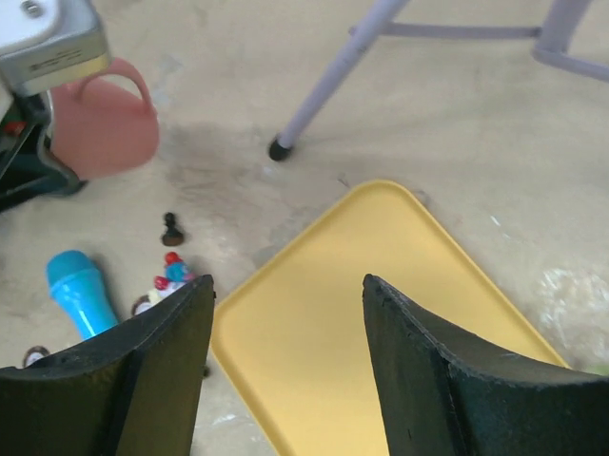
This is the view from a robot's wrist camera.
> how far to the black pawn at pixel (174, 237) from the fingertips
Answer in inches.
10.6 in.
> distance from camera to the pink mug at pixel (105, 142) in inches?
11.7 in.
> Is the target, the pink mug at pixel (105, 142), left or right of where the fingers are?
Left.
